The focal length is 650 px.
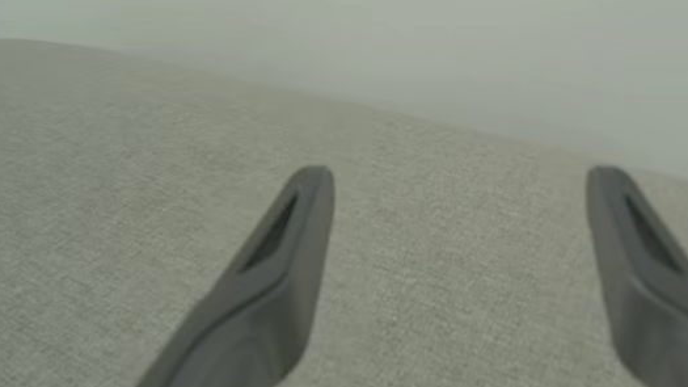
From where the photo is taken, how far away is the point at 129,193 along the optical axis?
33.2 centimetres

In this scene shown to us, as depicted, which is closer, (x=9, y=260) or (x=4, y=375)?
(x=4, y=375)

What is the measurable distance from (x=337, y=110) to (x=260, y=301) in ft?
1.069

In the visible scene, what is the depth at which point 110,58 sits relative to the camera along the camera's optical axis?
52.6 centimetres

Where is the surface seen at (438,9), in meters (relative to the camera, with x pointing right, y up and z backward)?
(0.076, 0.151, -0.512)

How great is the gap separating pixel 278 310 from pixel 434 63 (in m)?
0.483

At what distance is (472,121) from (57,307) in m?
0.374

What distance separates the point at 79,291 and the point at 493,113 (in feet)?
1.191

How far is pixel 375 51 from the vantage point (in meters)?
0.570

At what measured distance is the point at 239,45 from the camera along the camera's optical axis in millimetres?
664

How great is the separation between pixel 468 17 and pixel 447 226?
10.68 inches

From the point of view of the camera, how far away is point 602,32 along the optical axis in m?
0.443

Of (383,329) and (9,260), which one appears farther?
(9,260)

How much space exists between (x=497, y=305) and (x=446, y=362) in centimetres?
3.4

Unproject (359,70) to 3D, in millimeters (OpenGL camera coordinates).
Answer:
(14, 115, -592)

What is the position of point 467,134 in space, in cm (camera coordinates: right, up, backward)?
(7.1, 3.5, -36.7)

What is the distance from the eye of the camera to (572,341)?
0.221m

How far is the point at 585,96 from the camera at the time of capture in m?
0.478

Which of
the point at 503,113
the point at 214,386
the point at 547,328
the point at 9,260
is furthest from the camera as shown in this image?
the point at 503,113

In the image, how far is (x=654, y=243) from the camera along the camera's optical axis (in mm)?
84

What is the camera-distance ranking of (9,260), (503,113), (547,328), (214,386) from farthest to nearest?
(503,113) → (9,260) → (547,328) → (214,386)

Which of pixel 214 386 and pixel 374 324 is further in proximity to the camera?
pixel 374 324

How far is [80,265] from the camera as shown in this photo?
28.7 centimetres
